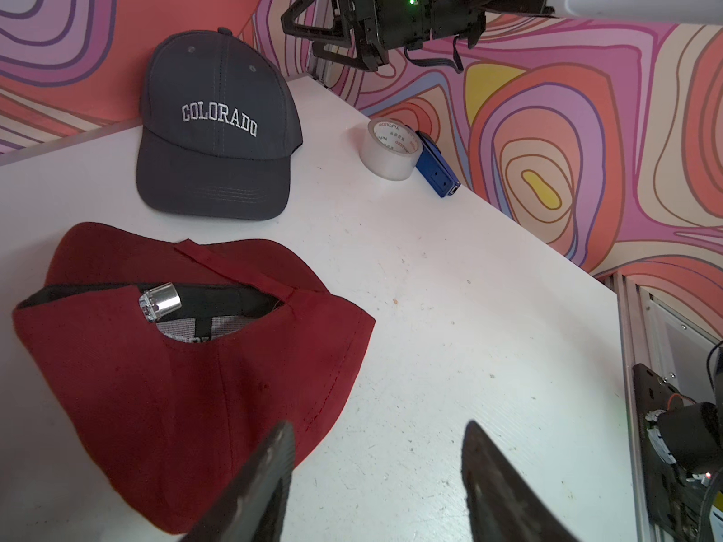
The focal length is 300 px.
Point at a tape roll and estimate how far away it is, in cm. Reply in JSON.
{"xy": [382, 162], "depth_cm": 48.2}
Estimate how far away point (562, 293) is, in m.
0.489
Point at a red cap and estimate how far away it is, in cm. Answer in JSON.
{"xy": [171, 407], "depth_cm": 18.8}
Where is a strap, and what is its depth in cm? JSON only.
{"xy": [235, 272], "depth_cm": 26.8}
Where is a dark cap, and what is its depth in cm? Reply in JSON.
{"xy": [223, 136], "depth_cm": 37.2}
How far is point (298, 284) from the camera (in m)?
0.279
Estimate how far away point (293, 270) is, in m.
0.293
